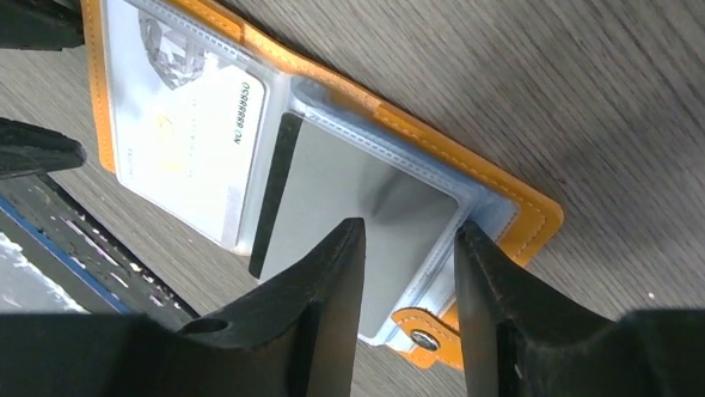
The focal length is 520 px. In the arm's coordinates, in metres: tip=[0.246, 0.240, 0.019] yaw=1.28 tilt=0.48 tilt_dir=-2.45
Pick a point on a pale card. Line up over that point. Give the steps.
Pale card: pixel (185, 144)
Spot straight below the gripper: (410, 224)
Gap right in the picture ≈ -0.082 m
Gap up in the picture ≈ 0.008 m
Picture right, in the arm's axes = (cos(yaw), sin(yaw)) = (cos(1.28), sin(1.28)) = (0.287, 0.958)
Picture up, in the arm's axes = (-sin(yaw), cos(yaw)) = (-0.958, 0.287)
Move = gap right × picture right + gap up × picture up = -0.082 × (0.287, 0.958) + 0.008 × (-0.958, 0.287) = (-0.031, -0.076) m
Target = tip + move = (0.246, 0.240) + (-0.031, -0.076) = (0.215, 0.164) m
Length of the move = √((-0.031)² + (-0.076)²) = 0.082 m
Lined up before the move (within 0.02 m)? 0.082 ≥ 0.02, so no
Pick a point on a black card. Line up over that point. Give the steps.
Black card: pixel (348, 185)
Spot straight below the gripper: (410, 224)
Gap right in the picture ≈ -0.019 m
Gap up in the picture ≈ 0.009 m
Picture right, in the arm's axes = (cos(yaw), sin(yaw)) = (cos(1.28), sin(1.28)) = (0.287, 0.958)
Picture up, in the arm's axes = (-sin(yaw), cos(yaw)) = (-0.958, 0.287)
Move = gap right × picture right + gap up × picture up = -0.019 × (0.287, 0.958) + 0.009 × (-0.958, 0.287) = (-0.014, -0.016) m
Target = tip + move = (0.246, 0.240) + (-0.014, -0.016) = (0.232, 0.224) m
Length of the move = √((-0.014)² + (-0.016)²) = 0.021 m
Lined up before the move (within 0.02 m)? 0.021 ≥ 0.02, so no
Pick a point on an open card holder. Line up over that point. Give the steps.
Open card holder: pixel (418, 141)
Spot straight below the gripper: (410, 224)
Gap right in the picture ≈ 0.000 m
Gap up in the picture ≈ 0.026 m
Picture right, in the arm's axes = (cos(yaw), sin(yaw)) = (cos(1.28), sin(1.28)) = (0.287, 0.958)
Picture up, in the arm's axes = (-sin(yaw), cos(yaw)) = (-0.958, 0.287)
Move = gap right × picture right + gap up × picture up = 0.000 × (0.287, 0.958) + 0.026 × (-0.958, 0.287) = (-0.025, 0.007) m
Target = tip + move = (0.246, 0.240) + (-0.025, 0.007) = (0.221, 0.247) m
Length of the move = √((-0.025)² + 0.007²) = 0.026 m
Lined up before the move (within 0.02 m)? 0.026 ≥ 0.02, so no
